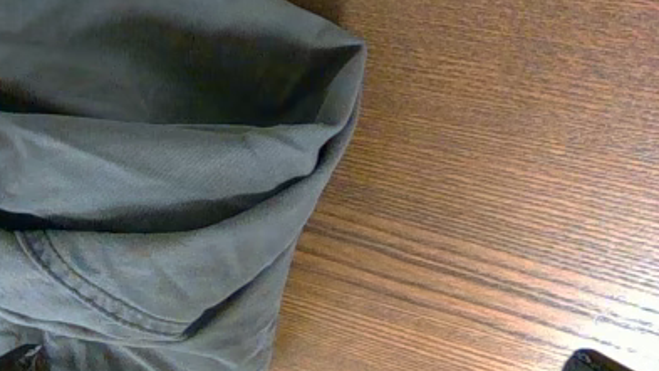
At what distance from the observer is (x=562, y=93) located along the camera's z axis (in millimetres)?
215

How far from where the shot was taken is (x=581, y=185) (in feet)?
0.726

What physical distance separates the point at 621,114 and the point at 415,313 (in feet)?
0.399

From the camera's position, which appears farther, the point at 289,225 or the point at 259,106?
the point at 259,106

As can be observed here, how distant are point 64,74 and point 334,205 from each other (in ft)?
0.423

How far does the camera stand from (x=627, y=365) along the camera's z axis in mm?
234

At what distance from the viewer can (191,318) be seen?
0.192 m

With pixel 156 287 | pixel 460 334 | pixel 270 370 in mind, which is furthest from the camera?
pixel 270 370

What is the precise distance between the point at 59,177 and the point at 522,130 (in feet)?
0.574

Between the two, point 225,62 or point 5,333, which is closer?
point 225,62

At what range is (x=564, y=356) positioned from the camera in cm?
24.2

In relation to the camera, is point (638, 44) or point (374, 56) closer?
point (638, 44)

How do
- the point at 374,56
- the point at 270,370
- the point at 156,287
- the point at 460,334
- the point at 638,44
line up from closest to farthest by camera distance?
the point at 156,287
the point at 638,44
the point at 374,56
the point at 460,334
the point at 270,370

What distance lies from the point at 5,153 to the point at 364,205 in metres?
0.147

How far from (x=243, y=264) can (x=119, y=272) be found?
4.1cm

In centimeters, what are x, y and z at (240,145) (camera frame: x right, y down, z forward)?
(-2.8, -1.3, 17.1)

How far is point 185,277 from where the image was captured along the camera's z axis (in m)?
0.180

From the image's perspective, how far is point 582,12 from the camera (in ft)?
0.675

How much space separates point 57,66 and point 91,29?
0.020 metres

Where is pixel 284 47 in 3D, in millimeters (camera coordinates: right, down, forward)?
(-18, -54, 210)

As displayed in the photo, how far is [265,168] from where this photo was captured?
17.6 cm

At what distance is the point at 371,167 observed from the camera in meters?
0.246

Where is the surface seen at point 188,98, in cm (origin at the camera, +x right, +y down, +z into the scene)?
(-5.9, -3.6, 22.4)
